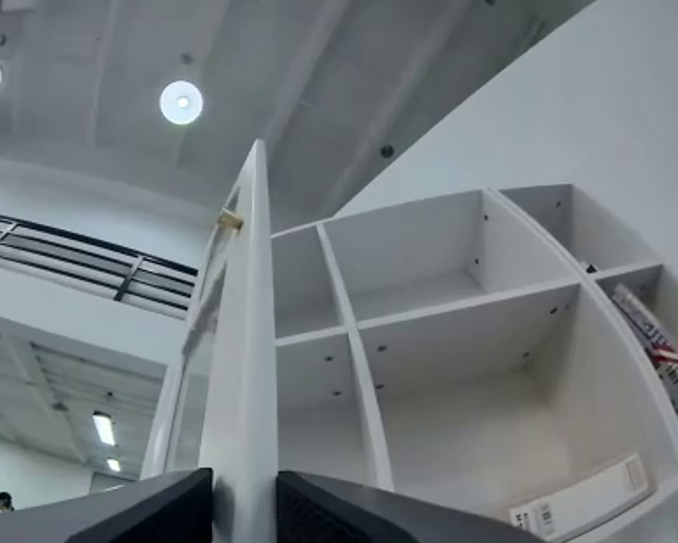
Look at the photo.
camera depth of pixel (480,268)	0.73 m
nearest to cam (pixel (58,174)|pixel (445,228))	pixel (445,228)
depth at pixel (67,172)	2.42 m
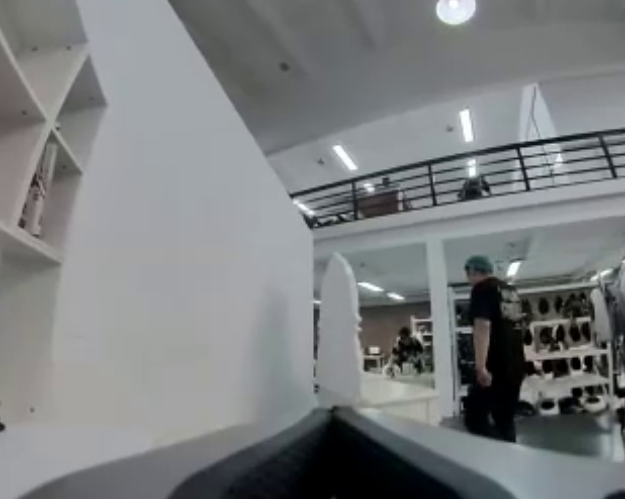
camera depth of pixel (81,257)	0.91 m
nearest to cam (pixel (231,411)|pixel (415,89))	pixel (231,411)
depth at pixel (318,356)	2.03 m
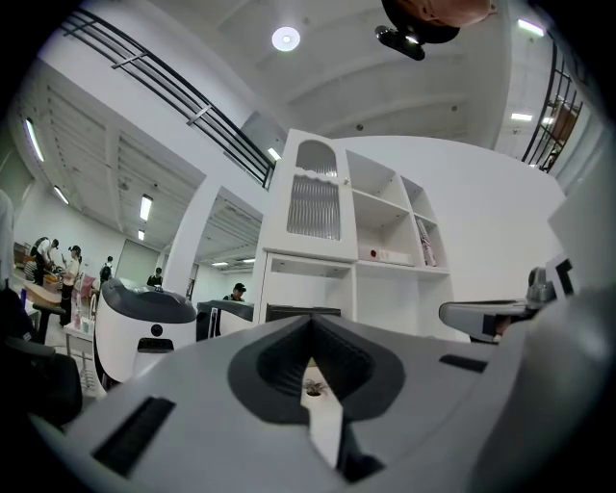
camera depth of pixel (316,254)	0.42 m
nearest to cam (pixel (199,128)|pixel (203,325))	pixel (203,325)
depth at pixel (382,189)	0.91 m
